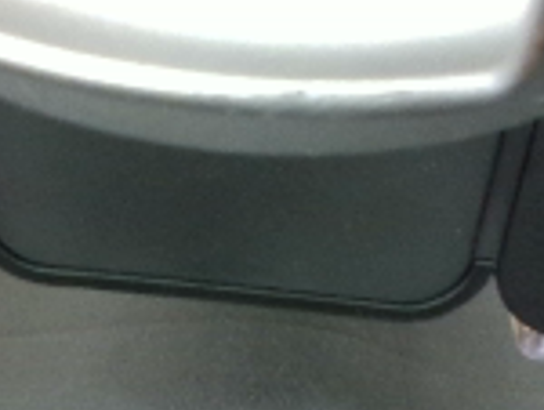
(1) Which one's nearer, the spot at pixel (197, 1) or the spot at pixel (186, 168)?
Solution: spot at pixel (197, 1)
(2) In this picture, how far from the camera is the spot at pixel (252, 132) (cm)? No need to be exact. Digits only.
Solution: 10
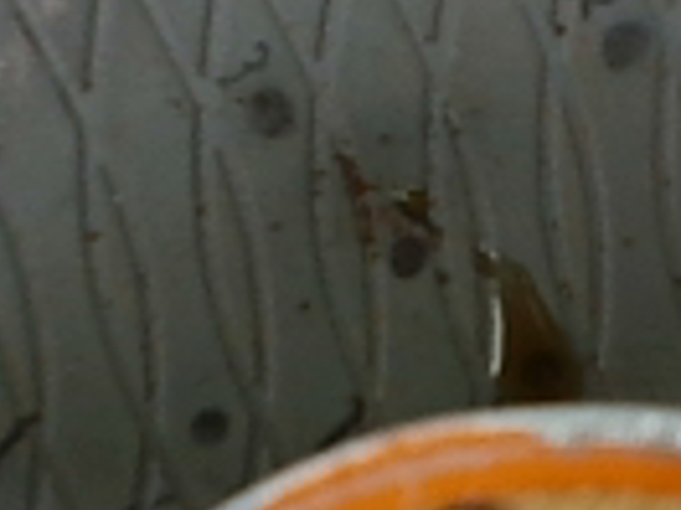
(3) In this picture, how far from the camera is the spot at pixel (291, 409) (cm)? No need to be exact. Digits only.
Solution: 14
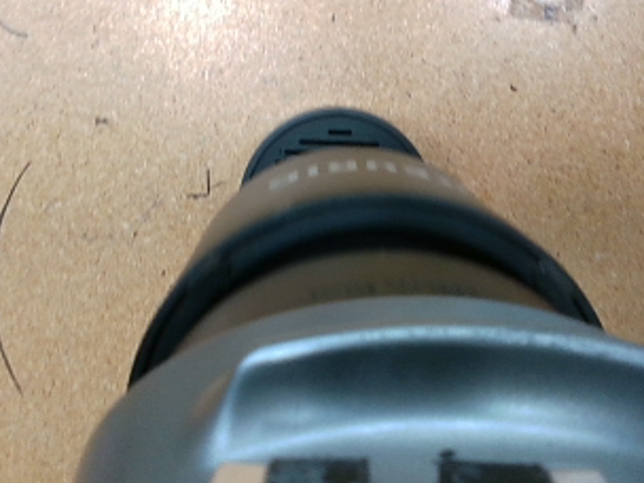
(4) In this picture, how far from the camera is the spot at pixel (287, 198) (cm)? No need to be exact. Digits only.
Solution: 16
